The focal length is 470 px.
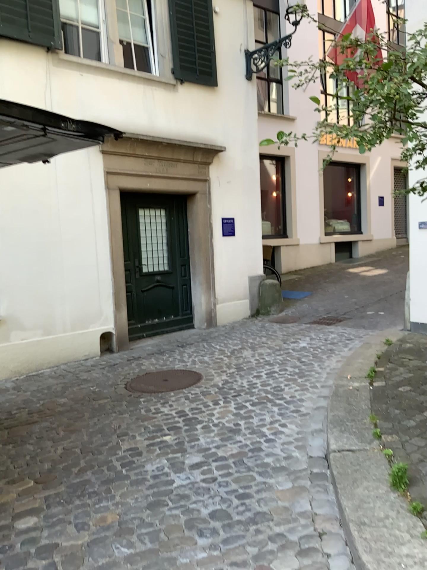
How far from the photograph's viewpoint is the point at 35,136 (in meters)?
2.76

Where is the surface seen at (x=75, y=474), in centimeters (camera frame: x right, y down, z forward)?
(-81, 111, 276)

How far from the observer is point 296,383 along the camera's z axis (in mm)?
4125

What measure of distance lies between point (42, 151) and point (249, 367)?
276 cm

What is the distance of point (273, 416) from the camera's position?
136 inches

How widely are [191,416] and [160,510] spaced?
3.92ft

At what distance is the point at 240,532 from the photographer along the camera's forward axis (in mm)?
2145

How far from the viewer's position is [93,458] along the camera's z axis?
2.94 metres

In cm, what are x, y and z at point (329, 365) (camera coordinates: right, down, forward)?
(109, 77, 448)

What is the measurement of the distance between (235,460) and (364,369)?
67.7 inches

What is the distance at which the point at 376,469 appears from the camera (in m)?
2.44

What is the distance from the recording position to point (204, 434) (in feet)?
10.5

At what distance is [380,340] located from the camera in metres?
4.96

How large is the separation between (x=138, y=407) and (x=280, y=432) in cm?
121

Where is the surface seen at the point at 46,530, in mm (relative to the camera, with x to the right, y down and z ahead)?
(-792, 1164, 2240)

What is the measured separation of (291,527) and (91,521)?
0.95 metres

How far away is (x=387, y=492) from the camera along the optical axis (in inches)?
87.4
